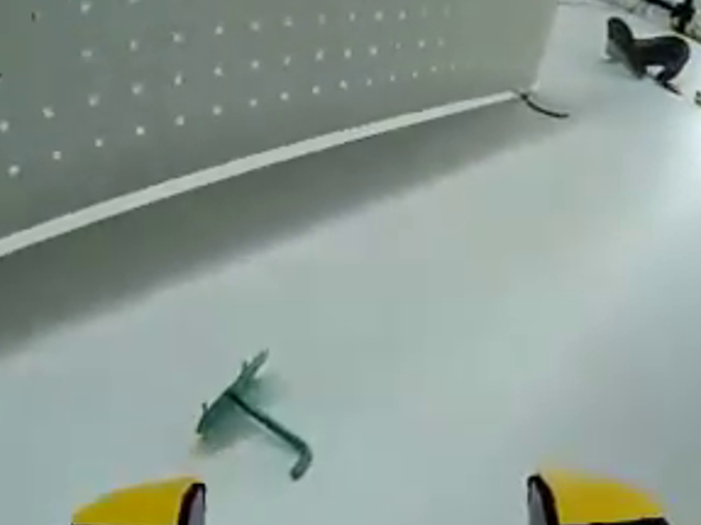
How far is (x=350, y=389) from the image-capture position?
0.717ft

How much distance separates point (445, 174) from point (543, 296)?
0.133m

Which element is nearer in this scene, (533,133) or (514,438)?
(514,438)

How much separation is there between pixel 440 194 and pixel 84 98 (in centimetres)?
23.5

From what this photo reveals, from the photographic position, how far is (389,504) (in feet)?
0.584

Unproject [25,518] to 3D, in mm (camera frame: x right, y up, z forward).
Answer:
(-120, -96, 146)

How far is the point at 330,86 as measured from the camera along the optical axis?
35.0 centimetres

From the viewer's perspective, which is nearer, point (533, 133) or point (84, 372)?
point (84, 372)

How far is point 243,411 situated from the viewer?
0.662 feet

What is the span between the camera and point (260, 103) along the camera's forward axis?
318 millimetres

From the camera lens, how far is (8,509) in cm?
14.7

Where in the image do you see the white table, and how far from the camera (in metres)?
(541,279), 0.292 metres

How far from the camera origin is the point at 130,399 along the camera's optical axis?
0.647ft

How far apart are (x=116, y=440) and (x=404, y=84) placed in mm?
337

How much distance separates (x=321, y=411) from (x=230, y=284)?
0.087 metres

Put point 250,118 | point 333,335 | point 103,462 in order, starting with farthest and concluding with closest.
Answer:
point 250,118 → point 333,335 → point 103,462

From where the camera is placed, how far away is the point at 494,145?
1.397 ft

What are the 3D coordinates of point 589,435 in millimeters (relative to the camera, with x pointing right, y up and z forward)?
(108, -80, 208)
